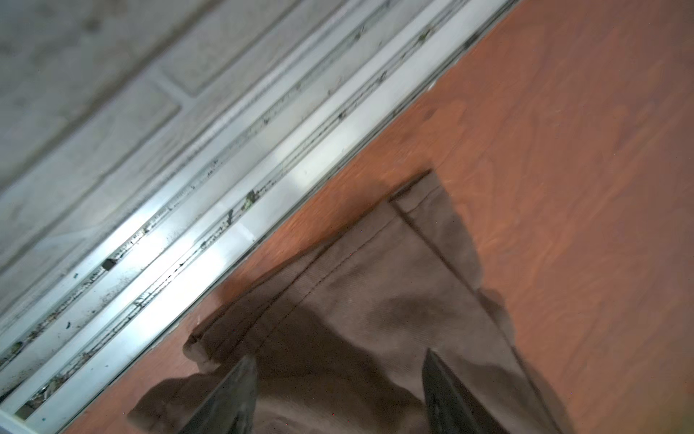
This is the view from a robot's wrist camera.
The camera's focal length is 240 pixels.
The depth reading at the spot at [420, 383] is 0.194 m.
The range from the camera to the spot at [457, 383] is 0.075 m.
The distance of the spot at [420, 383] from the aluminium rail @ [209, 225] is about 0.203 m.
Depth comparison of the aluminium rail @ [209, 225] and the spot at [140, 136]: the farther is the aluminium rail @ [209, 225].
